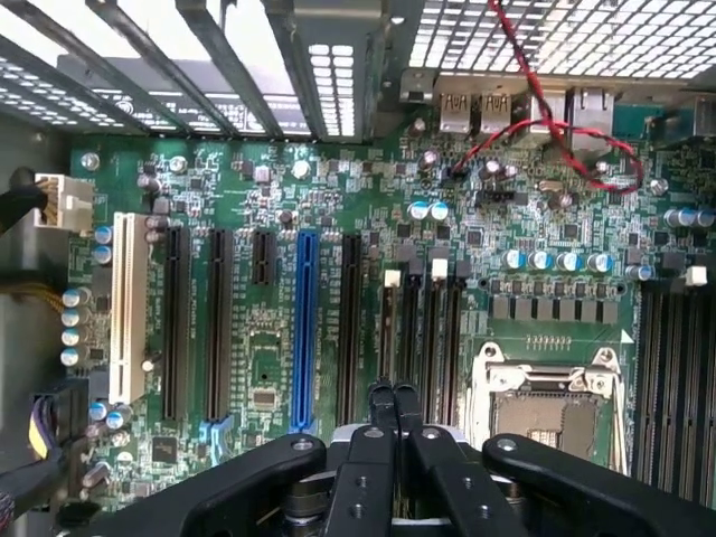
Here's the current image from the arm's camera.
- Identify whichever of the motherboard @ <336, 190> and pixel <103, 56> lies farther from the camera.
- The motherboard @ <336, 190>.
